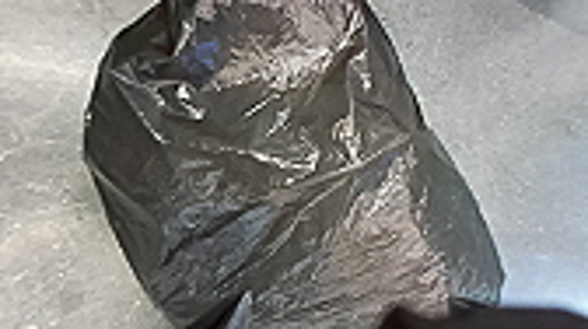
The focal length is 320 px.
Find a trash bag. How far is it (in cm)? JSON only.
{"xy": [271, 190], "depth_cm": 19.4}
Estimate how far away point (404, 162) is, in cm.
21.1
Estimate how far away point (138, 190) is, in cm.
20.1
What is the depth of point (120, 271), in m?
0.315
